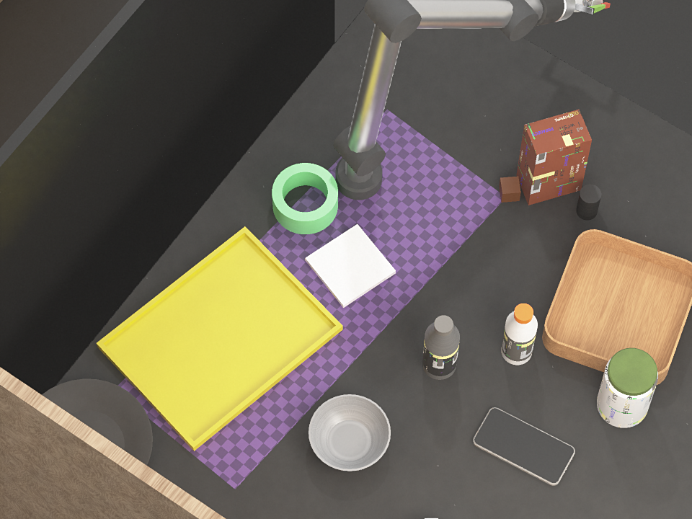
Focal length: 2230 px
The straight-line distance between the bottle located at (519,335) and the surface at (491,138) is 0.43m.
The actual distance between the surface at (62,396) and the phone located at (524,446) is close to 0.74m.
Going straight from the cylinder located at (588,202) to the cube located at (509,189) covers 0.14m.
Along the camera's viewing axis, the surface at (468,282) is 3.69m out.
